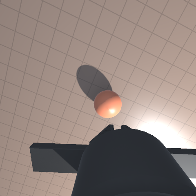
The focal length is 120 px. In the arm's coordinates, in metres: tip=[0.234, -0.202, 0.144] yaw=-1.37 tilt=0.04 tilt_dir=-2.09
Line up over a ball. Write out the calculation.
Ball: at (107, 103)
Spot straight below the gripper: (110, 103)
Gap right in the image ≈ -0.006 m
Gap up in the image ≈ -0.001 m
Image right, in the arm's axes = (cos(yaw), sin(yaw)) = (cos(-1.37), sin(-1.37)) = (0.199, -0.980)
Image up, in the arm's axes = (-sin(yaw), cos(yaw)) = (0.980, 0.199)
Move = gap right · image right + gap up · image up = -0.006 · (0.199, -0.980) + (-0.001) · (0.980, 0.199) = (-0.002, 0.006) m
Goal = tip + move = (0.234, -0.202) + (-0.002, 0.006) = (0.232, -0.196) m
Length of the move = √((-0.002)² + 0.006²) = 0.006 m
Lined up already (within 0.02 m)? 0.006 < 0.02, so yes
